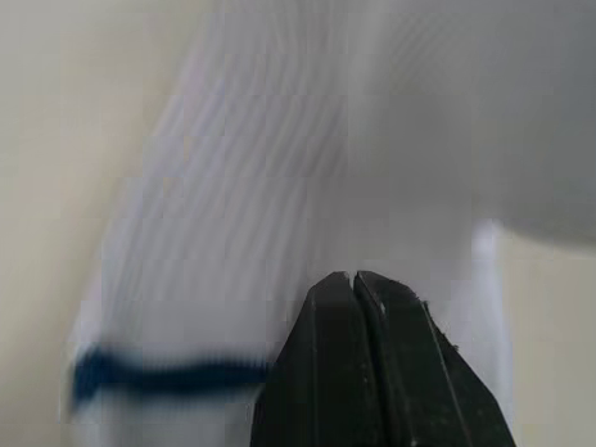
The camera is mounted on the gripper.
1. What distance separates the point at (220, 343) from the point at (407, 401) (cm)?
It's about 3.5 centimeters.
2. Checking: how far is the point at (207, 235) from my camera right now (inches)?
It's 3.5 inches away.
